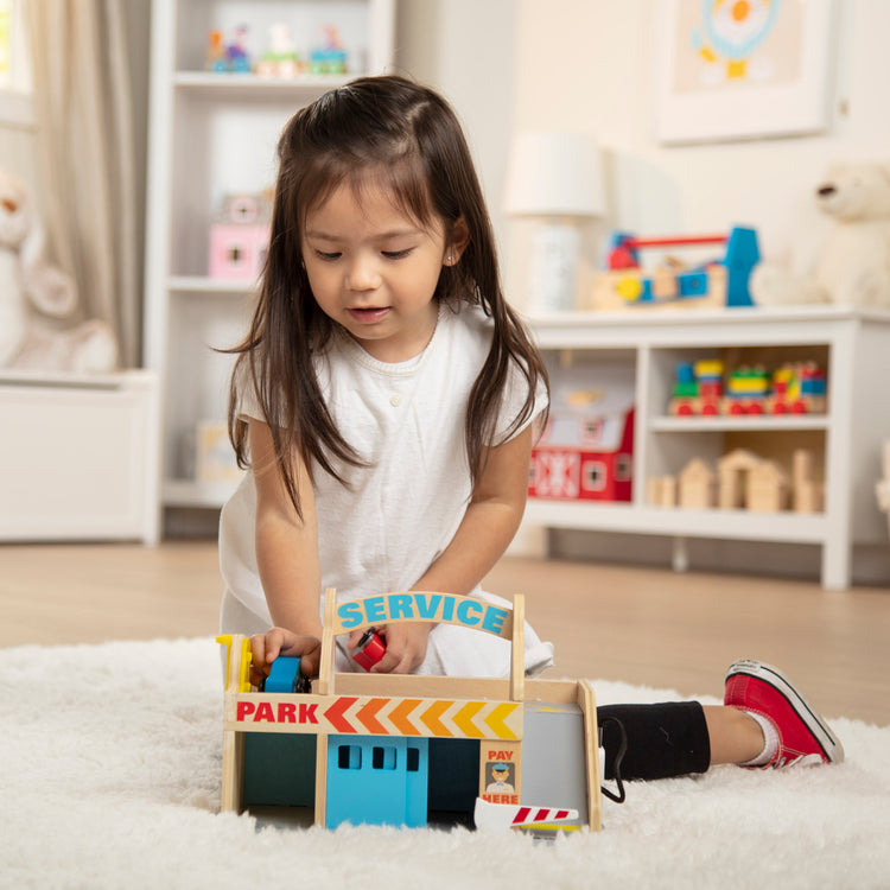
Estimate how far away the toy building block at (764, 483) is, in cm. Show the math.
Edge pixels: (766, 460), (766, 512)
Real size ~ 11.5 cm
Apparent size = 512 - 460 = 52 px
Focal length ~ 1210 px
Depth = focal length * real size / apparent size = 1210 * 11.5 / 52 = 267.6 cm
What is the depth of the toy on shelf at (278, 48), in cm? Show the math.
Edge pixels: (279, 23), (279, 78)
Real size ~ 14.9 cm
Apparent size = 78 - 23 = 55 px
Depth = focal length * real size / apparent size = 1210 * 14.9 / 55 = 327.8 cm
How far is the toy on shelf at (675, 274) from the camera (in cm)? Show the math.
Edge pixels: (605, 265), (759, 263)
Real size ~ 35.8 cm
Apparent size = sqrt((759 - 605)**2 + (265 - 263)**2) = 154 px
Depth = focal length * real size / apparent size = 1210 * 35.8 / 154 = 281.3 cm
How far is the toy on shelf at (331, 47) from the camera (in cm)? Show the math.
Edge pixels: (328, 25), (328, 74)
Real size ~ 13.2 cm
Apparent size = 74 - 25 = 49 px
Depth = focal length * real size / apparent size = 1210 * 13.2 / 49 = 326.0 cm
